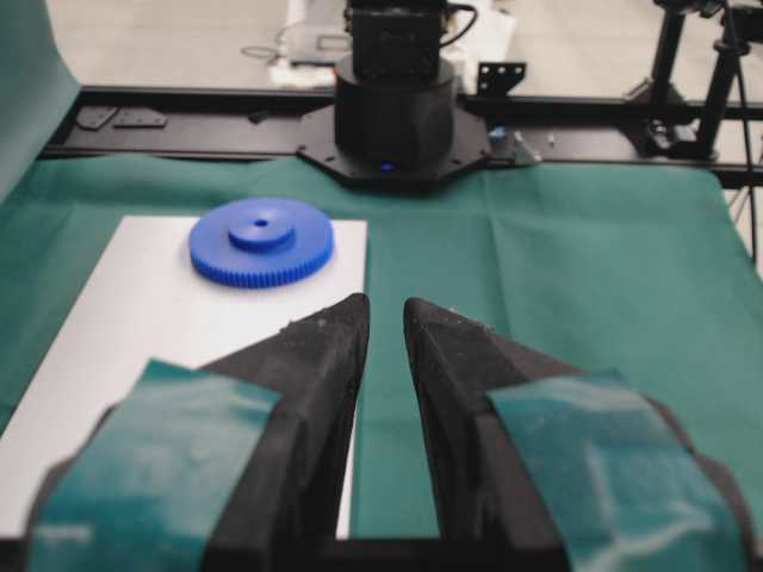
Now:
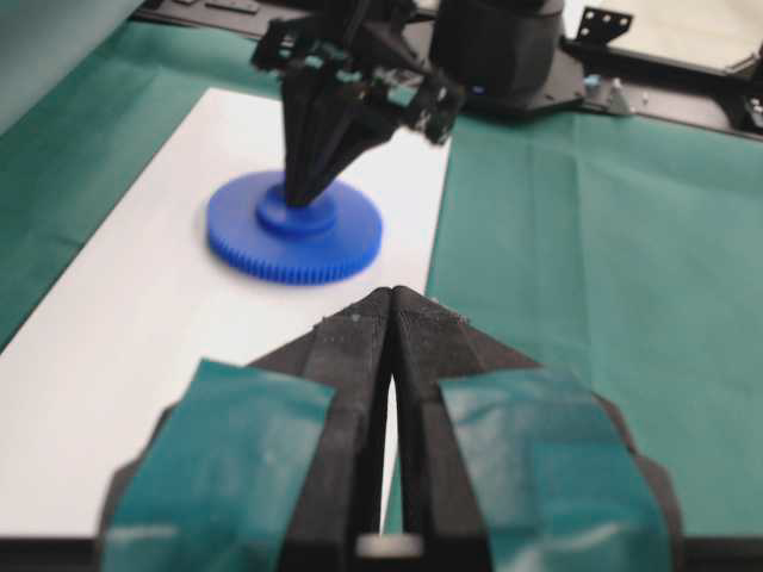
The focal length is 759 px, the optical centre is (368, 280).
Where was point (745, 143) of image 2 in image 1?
[652, 170]
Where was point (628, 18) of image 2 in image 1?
[522, 66]
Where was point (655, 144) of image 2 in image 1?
[565, 188]
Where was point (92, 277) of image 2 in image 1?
[26, 440]
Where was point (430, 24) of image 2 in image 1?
[331, 110]
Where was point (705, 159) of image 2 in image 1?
[615, 193]
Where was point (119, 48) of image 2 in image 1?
[32, 191]
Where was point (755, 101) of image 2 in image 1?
[657, 122]
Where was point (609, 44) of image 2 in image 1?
[511, 93]
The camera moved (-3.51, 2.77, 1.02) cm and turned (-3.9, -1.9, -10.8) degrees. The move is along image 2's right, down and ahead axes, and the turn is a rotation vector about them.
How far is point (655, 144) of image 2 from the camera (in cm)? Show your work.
Match in image 1: (565, 188)
Lens distortion: small
Without the rotation = (565, 188) rotated by (3.9, 1.9, 10.8) degrees = (613, 176)
Shift in x = 613 - 655 = -42 px
Pixels from centre = 613 - 368 = 245 px
Depth = (focal length · move right - pixels from centre · move ahead) / shift = (759 · (-3.51) - 245 · 1.02) / (-42) = (-2664.09 - 249.9) / (-42) = -2913.99 / (-42) = 69.4 cm
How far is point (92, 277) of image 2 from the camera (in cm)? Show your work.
Match in image 1: (26, 440)
Lens distortion: small
Without the rotation = (26, 440) rotated by (3.9, 1.9, 10.8) degrees = (40, 322)
Shift in x = 40 - 92 = -52 px
Pixels from centre = 40 - 368 = -328 px
Depth = (focal length · move right - pixels from centre · move ahead) / shift = (759 · (-3.51) - (-328) · 1.02) / (-52) = (-2664.09 - (-334.56)) / (-52) = -2329.53 / (-52) = 44.8 cm
